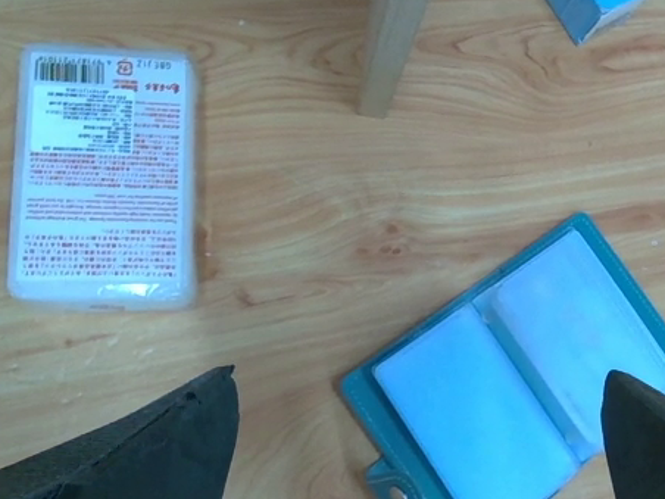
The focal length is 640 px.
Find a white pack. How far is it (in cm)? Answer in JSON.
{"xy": [103, 202], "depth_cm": 26.0}
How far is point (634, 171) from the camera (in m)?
0.351
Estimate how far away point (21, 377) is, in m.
0.267
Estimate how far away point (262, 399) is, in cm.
28.8
